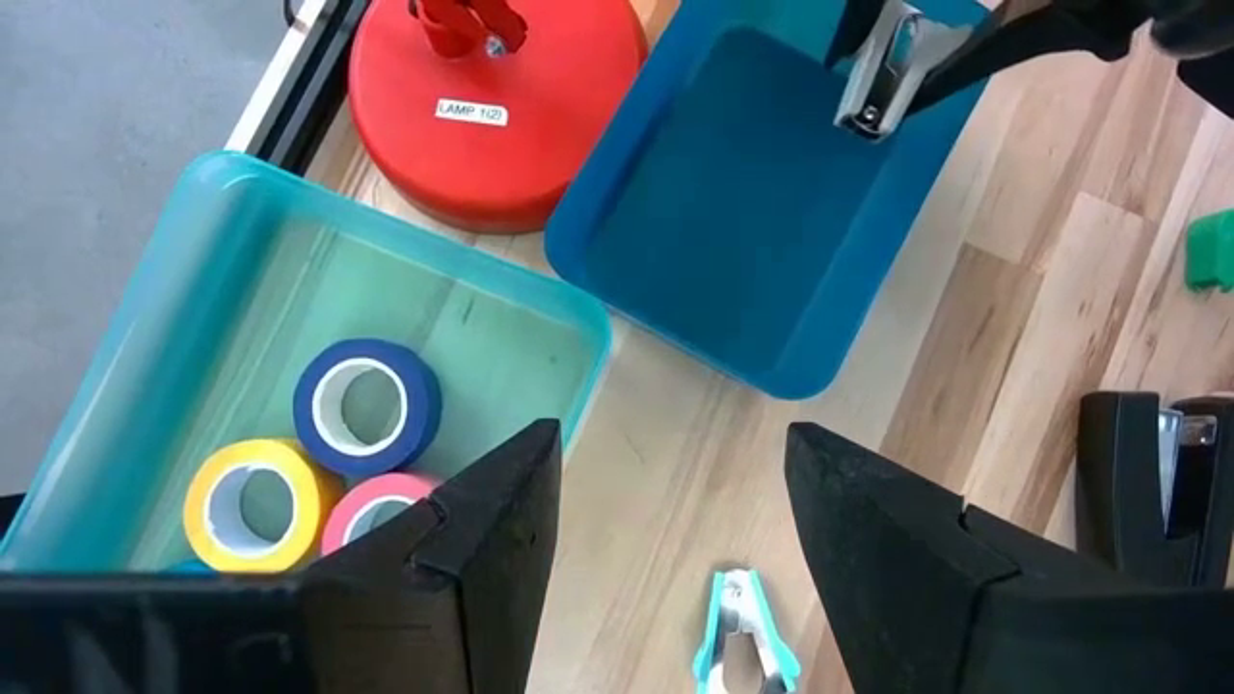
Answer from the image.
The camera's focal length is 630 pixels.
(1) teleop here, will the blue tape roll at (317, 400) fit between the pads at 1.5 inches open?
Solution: No
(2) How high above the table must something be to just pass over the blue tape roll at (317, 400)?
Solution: About 1.1 inches
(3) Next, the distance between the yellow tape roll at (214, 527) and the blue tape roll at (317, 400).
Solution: About 2.8 inches
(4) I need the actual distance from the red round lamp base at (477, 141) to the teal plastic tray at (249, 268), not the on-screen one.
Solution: About 5.0 inches
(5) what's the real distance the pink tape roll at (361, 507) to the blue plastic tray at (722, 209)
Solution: About 8.7 inches
